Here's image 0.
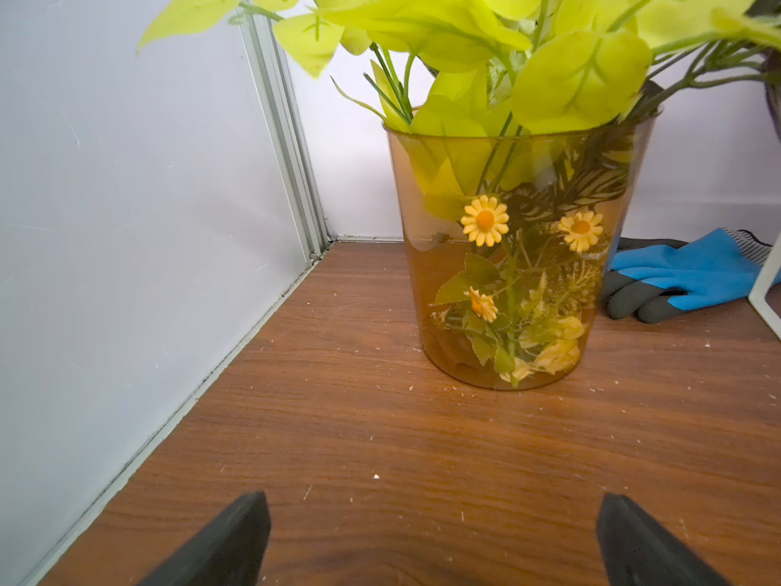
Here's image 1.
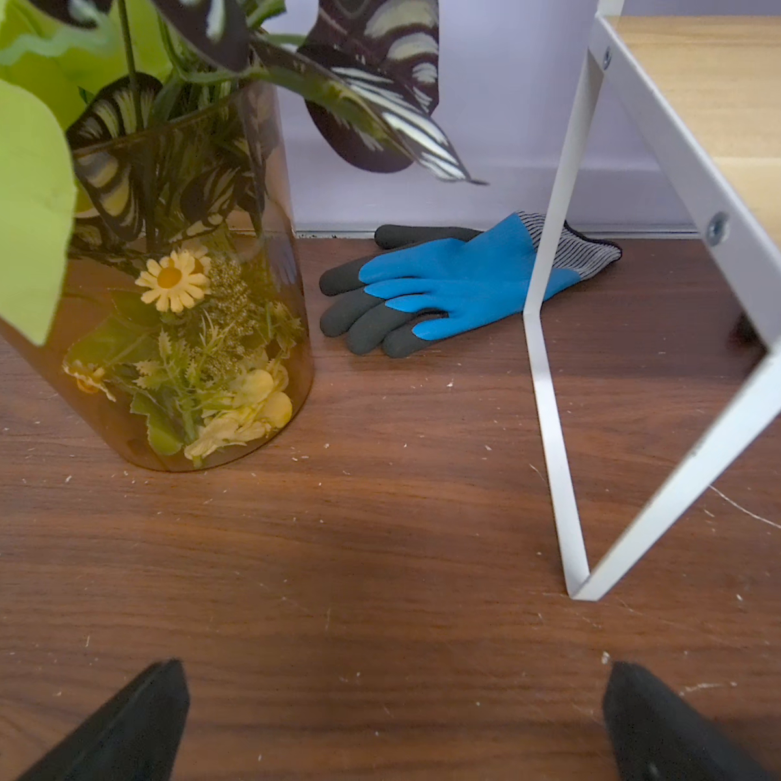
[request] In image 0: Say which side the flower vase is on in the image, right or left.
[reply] right
